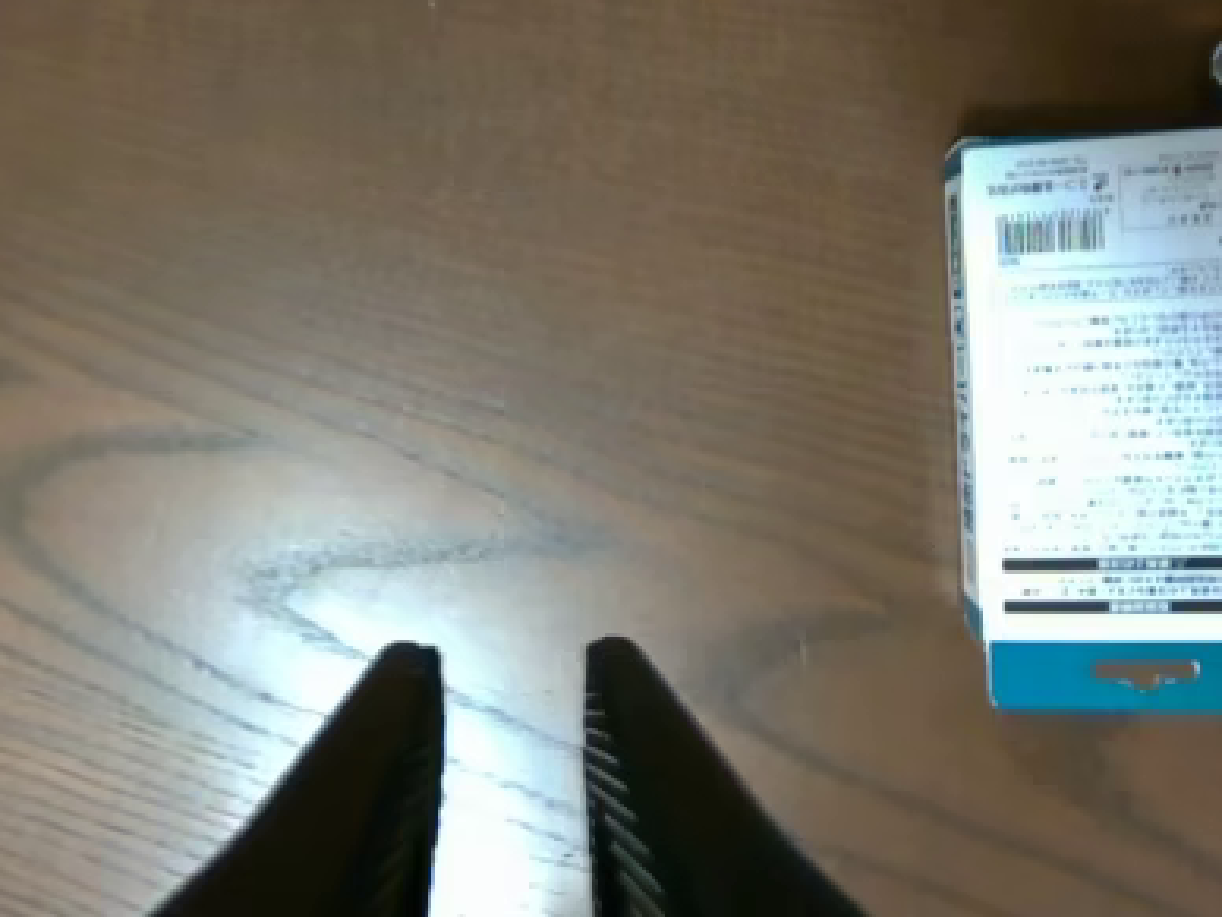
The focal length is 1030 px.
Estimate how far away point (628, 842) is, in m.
0.07
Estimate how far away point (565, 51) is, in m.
0.30
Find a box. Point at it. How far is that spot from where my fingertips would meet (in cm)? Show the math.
Where the fingertips would meet: at (492, 721), depth ≈ 9.5 cm
Box: at (1116, 234), depth ≈ 25.8 cm
Ahead = object depth − fingertip depth = 25.8 − 9.5 = 16.3 cm
Right of the fingertips ≈ 15.8 cm
Down from the fingertips ≈ -6.3 cm
Straight-line distance = √(ahead² + right² + down²) = √(16.3² + 15.8² + (-6.3)²) = 23.6 cm
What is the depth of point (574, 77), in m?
0.30
